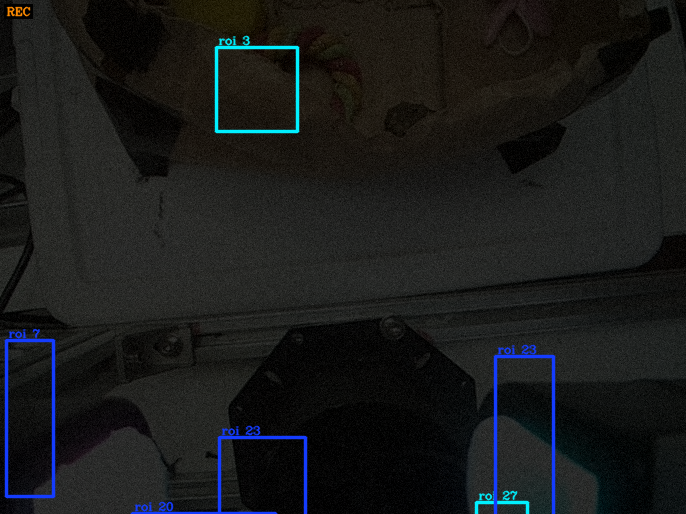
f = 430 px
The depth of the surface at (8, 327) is 298 millimeters.
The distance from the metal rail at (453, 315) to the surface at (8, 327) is 330 millimeters.
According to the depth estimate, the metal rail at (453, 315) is 298 millimeters from the camera.
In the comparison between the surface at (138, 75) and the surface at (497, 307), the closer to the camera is the surface at (138, 75).
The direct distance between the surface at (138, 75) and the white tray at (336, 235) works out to 162 millimeters.
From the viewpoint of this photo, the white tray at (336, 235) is 295 millimeters away.
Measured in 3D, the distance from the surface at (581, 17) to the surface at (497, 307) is 185 millimeters.
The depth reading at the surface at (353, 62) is 281 millimeters.
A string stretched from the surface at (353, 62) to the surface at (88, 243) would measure 220 millimeters.
